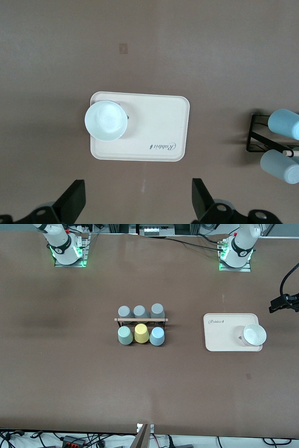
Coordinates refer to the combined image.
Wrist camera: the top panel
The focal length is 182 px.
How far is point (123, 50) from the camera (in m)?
0.533
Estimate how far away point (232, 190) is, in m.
0.659
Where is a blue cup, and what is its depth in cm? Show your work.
Pixel: (285, 123)
Edge pixels: (281, 134), (289, 110)
Size in pixels = √((289 - 281)² + (134 - 110)²) = 25 px
Actual size ≈ 7.0 cm
Distance = focal length × actual size / size in pixels = 182 × 7.0 / 25 = 51.0 cm
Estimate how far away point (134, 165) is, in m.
0.610
